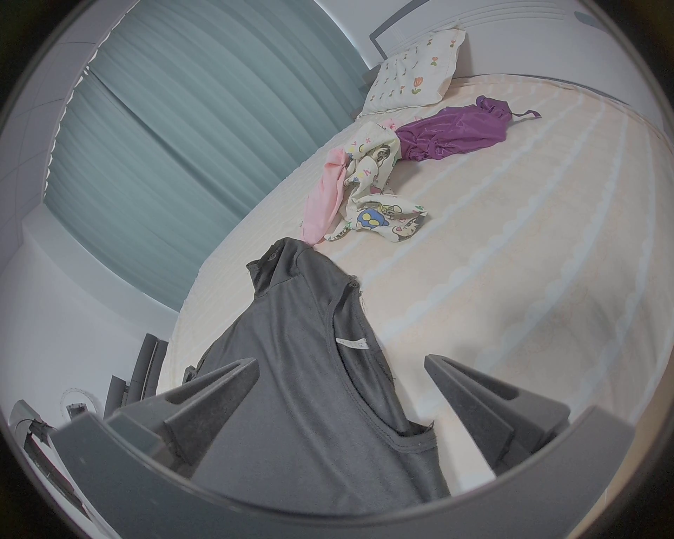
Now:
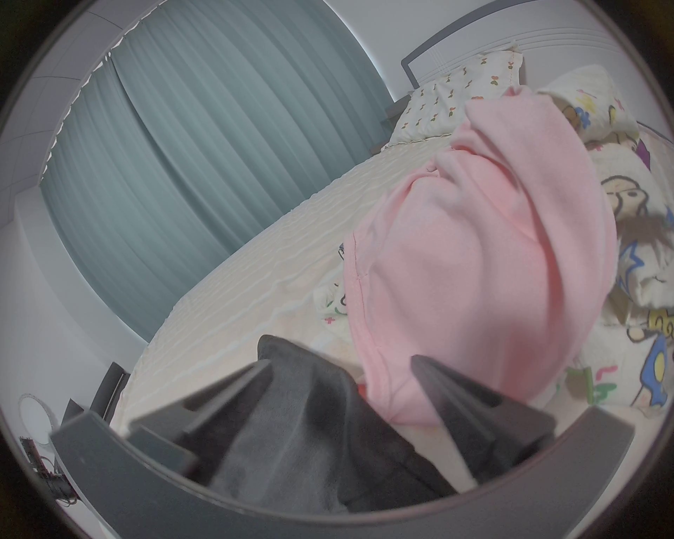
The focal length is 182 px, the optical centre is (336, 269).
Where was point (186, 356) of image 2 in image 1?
[233, 275]
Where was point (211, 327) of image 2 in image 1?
[247, 256]
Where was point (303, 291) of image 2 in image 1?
[295, 223]
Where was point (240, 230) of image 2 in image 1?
[246, 198]
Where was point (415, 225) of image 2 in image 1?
[315, 192]
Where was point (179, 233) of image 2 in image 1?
[194, 209]
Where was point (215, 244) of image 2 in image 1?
[226, 213]
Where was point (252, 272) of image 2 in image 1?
[266, 224]
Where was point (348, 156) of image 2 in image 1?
[331, 124]
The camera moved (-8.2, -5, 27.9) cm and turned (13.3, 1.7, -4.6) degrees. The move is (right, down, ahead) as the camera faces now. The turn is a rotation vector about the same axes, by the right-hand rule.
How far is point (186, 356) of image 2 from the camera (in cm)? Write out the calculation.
Same point in image 1: (233, 275)
Lens distortion: too large to triangulate
Depth by eye ≈ 28.2 cm
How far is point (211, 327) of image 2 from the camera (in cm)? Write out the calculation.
Same point in image 1: (247, 256)
Lens distortion: too large to triangulate
Depth by eye ≈ 31.2 cm
